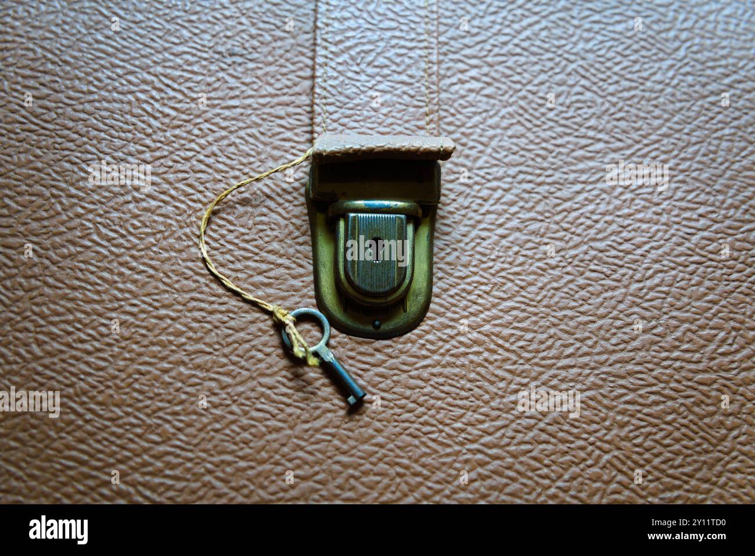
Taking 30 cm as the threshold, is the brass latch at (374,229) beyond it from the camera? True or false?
false
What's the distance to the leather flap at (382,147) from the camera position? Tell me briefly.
Depth: 20 cm.
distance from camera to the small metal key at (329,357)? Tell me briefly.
21 cm.
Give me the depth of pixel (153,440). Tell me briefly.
Depth: 20 cm.
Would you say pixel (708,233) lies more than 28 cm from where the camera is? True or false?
false
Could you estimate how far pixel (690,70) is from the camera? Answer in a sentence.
That's 24 cm.
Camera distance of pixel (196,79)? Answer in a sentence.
I'd say 23 cm.
